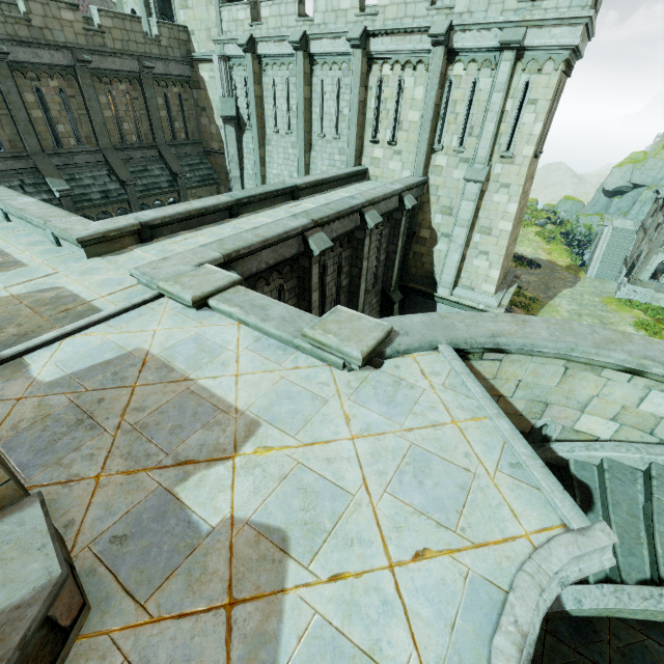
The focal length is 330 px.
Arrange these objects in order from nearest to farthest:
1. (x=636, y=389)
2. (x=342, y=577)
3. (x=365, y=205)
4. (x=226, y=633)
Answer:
(x=226, y=633), (x=342, y=577), (x=636, y=389), (x=365, y=205)

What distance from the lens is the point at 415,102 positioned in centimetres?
1456

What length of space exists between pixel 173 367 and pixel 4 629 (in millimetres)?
2913

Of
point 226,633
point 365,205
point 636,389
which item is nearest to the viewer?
point 226,633

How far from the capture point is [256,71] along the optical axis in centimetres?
1783

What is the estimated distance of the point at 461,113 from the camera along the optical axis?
45.4 feet

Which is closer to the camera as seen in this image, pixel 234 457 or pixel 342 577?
pixel 342 577

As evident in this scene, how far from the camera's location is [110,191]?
17.9 metres

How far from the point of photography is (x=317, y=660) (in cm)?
217

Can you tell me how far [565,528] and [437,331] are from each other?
9.33 ft

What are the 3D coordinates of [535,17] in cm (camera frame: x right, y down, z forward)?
(682, -1054, 1111)

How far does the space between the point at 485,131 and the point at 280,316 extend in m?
13.3

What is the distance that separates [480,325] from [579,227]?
47.8 m

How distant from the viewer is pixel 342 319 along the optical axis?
15.9ft

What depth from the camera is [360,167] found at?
55.1ft

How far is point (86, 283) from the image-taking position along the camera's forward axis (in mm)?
6922

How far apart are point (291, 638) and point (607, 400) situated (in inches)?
224

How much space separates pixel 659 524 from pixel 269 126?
22.2 meters

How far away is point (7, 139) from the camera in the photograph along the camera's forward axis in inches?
585

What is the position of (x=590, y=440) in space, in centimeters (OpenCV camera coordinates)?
(452, 189, 580)

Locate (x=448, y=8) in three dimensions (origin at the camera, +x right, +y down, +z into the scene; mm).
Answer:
(4351, -12046, 12375)

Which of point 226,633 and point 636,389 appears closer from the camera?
point 226,633

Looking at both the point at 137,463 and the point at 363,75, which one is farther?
the point at 363,75
